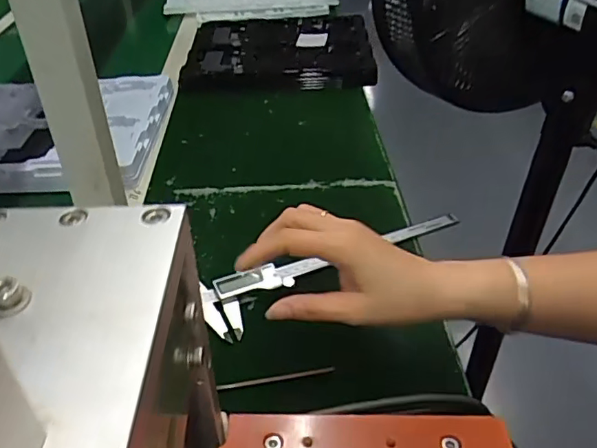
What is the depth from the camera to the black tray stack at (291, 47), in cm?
99.1
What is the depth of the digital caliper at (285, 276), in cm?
50.7
